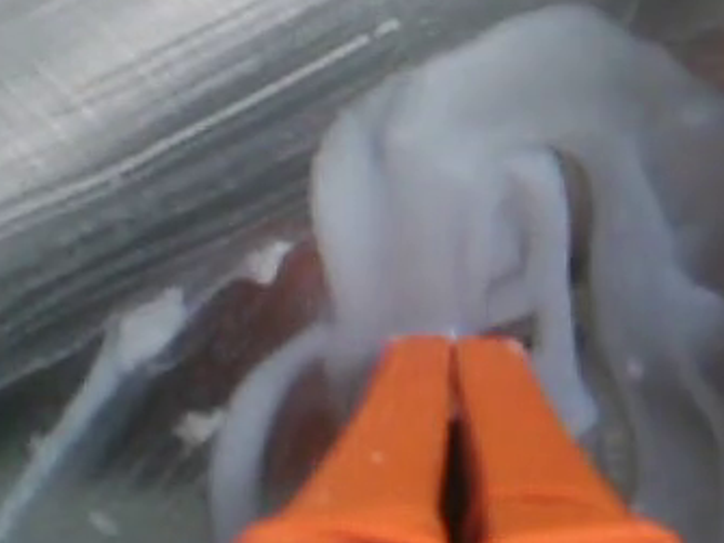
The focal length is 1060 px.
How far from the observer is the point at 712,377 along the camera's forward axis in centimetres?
13.1

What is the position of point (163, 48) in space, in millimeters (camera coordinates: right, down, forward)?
(-21, -24, 115)

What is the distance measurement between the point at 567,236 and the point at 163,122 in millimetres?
49

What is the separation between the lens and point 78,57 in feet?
0.37

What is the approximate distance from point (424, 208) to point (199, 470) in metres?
0.04

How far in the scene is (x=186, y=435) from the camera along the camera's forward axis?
0.415 ft

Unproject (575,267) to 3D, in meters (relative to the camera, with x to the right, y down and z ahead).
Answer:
(0.026, 0.000, 0.127)

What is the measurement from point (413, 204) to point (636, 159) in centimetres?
2.7

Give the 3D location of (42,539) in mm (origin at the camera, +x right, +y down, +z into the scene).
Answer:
(-35, 29, 127)

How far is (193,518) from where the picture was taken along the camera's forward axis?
5.08 inches

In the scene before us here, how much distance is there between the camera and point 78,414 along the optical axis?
0.407ft

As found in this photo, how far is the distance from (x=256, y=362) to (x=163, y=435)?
0.51 inches

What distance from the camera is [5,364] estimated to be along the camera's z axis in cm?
12.2

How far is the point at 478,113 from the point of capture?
121 mm

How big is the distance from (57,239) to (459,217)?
44mm

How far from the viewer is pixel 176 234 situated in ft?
0.39

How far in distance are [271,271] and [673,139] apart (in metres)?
0.05

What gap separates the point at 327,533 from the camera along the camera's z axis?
8.1 centimetres
